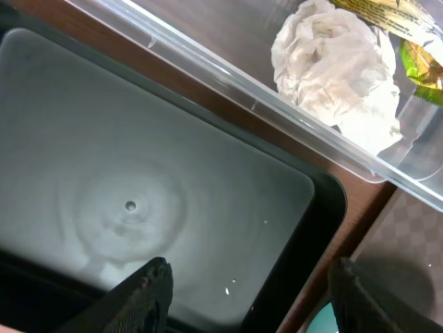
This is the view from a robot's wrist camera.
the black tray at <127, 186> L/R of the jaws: Left.
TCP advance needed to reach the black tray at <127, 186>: 12.6 centimeters.
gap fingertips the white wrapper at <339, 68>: 12.7 centimeters.
